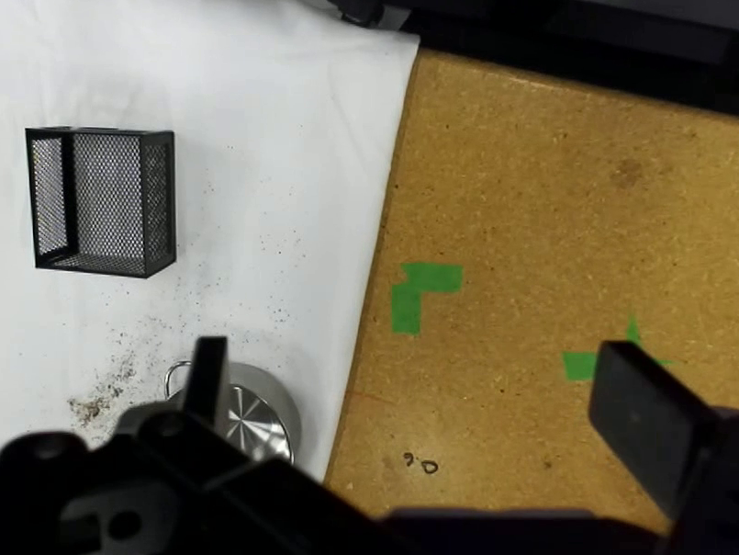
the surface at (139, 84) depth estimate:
0.54 m.
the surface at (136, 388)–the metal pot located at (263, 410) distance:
0.14 m.
